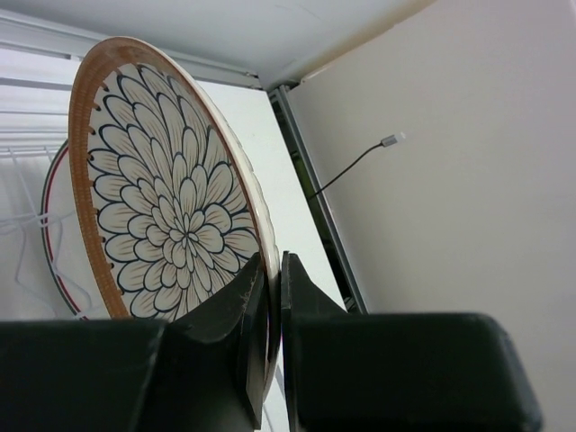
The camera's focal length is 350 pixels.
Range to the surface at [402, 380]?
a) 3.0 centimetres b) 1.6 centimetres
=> a
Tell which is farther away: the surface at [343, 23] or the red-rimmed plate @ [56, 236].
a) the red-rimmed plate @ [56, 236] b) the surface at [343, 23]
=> b
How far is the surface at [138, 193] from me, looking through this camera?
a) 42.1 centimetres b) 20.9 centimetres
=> b
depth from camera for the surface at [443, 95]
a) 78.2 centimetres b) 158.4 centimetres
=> a
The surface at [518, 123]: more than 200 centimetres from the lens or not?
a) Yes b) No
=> b
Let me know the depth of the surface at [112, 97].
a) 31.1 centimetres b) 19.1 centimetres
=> b
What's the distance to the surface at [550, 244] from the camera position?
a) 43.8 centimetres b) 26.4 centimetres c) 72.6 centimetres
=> c
